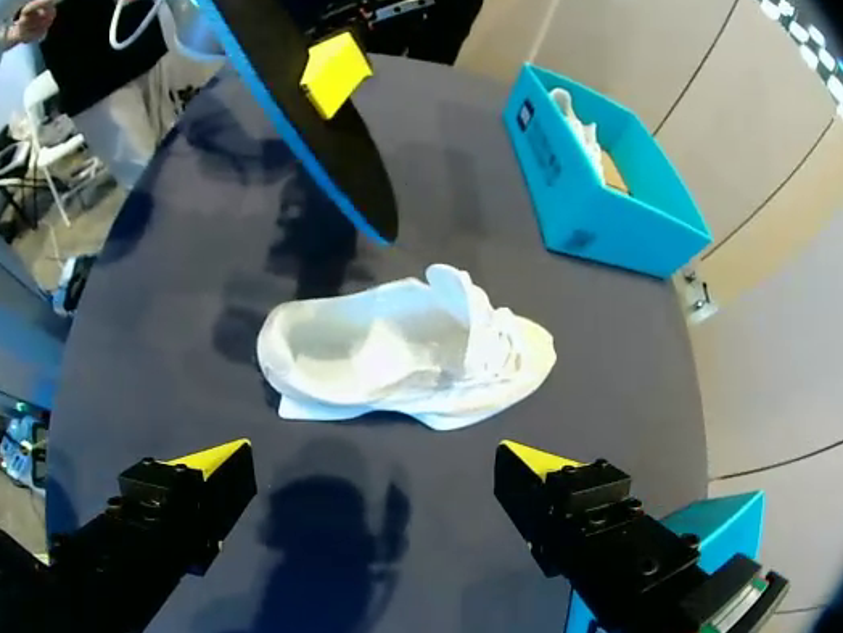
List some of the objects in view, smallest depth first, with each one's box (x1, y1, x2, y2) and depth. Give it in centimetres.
- white shoe: [257, 264, 557, 430], 27.4 cm
- teal box: [504, 64, 711, 279], 35.1 cm
- white shoe: [550, 87, 603, 182], 43.7 cm

